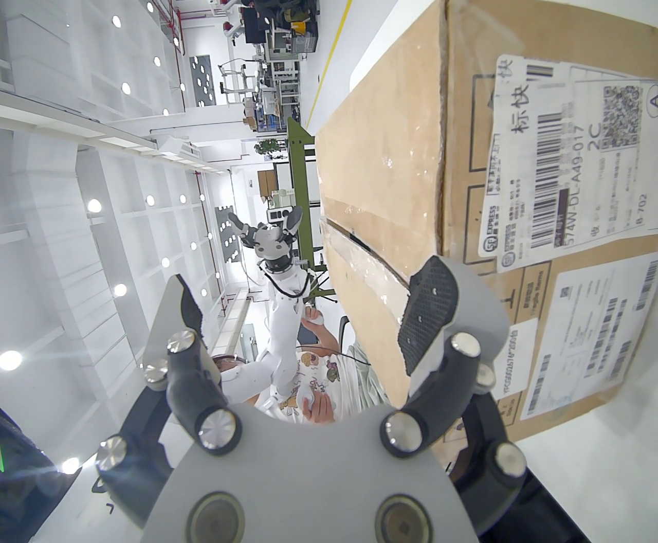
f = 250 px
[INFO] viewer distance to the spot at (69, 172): 380cm
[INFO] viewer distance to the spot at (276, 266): 53cm
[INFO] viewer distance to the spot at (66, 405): 333cm
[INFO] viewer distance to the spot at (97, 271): 406cm
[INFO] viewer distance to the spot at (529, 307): 11cm
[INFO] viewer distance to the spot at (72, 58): 335cm
